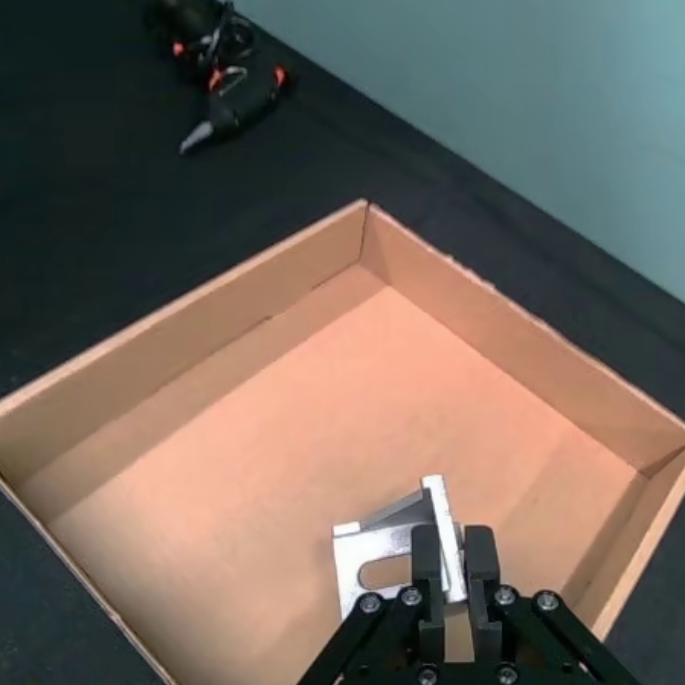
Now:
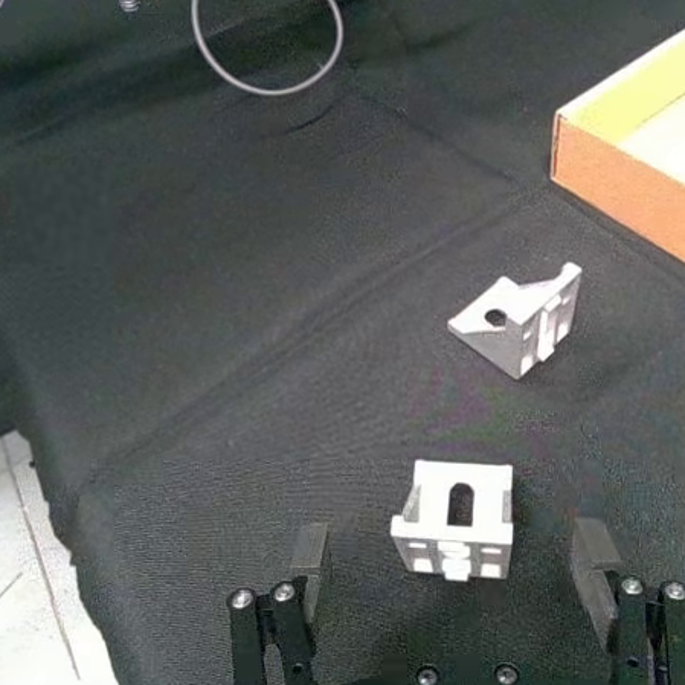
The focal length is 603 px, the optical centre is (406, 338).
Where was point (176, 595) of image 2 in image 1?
out of view
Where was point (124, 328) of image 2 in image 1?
out of view
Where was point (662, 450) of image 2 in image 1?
out of view
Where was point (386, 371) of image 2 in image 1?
out of view
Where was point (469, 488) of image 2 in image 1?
out of view
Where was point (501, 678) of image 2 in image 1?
on the gripper
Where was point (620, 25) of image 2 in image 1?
[193, 225]
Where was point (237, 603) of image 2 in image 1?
on the gripper
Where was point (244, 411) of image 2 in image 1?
out of view
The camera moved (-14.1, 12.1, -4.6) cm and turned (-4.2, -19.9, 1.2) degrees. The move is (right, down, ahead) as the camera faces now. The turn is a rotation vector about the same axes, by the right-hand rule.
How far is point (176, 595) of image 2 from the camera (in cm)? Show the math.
Match in image 1: out of view, so can't triangulate
Depth by eye: about 20.9 cm
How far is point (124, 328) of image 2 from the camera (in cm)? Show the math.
Match in image 1: out of view, so can't triangulate
Depth by eye: about 28.3 cm
